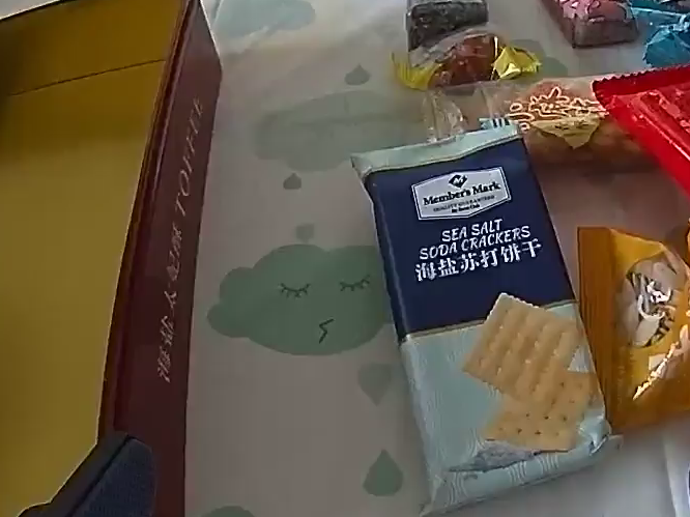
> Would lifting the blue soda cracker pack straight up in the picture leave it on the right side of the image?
Yes.
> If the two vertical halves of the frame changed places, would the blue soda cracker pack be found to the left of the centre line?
Yes.
